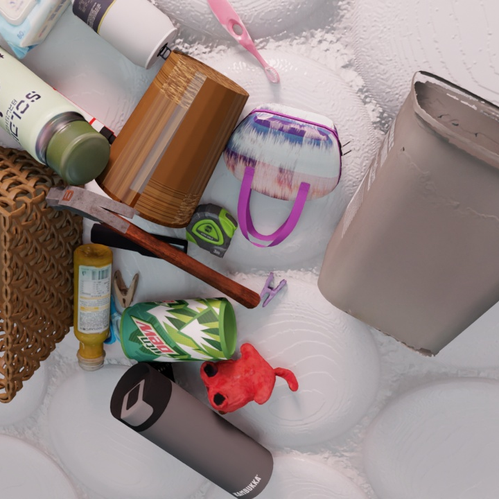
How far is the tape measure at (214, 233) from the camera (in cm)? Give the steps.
Edges: (191, 218), (231, 240)
Real size parallel to the image plane ≈ 5.9 cm
Apparent size = √((231 − 191)² + (240 − 218)²) = 46 px
Focal length ≈ 640 px
Distance from the camera = focal length × real size / apparent size = 640 × 5.9 / 46 = 82.1 cm
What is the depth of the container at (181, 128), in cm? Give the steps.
Edges: (213, 68), (139, 216)
Real size parallel to the image plane ≈ 19.3 cm
Apparent size = √((213 − 139)² + (216 − 68)²) = 165 px
Distance from the camera = focal length × real size / apparent size = 640 × 19.3 / 165 = 74.9 cm
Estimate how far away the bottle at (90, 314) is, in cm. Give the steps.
Edges: (92, 243), (92, 370)
Real size parallel to the image plane ≈ 17.9 cm
Apparent size = 370 − 243 = 127 px
Distance from the camera = focal length × real size / apparent size = 640 × 17.9 / 127 = 90.2 cm
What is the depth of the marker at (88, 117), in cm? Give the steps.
Edges: (67, 97), (113, 141)
Real size parallel to the image plane ≈ 8.2 cm
Apparent size = √((113 − 67)² + (141 − 97)²) = 64 px
Distance from the camera = focal length × real size / apparent size = 640 × 8.2 / 64 = 82.0 cm
